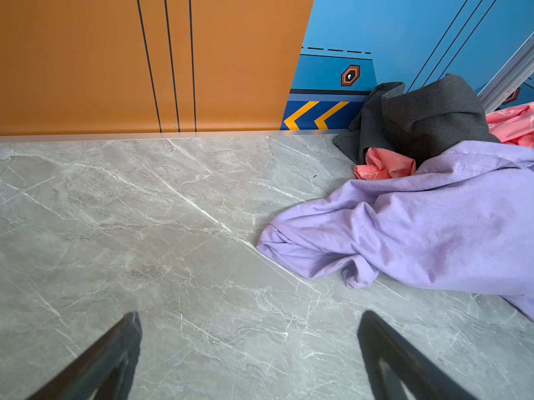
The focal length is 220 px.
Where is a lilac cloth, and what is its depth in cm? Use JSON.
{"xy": [474, 227], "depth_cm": 28.6}
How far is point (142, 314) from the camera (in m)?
0.26
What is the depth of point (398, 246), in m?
0.31
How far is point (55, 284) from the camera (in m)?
0.26
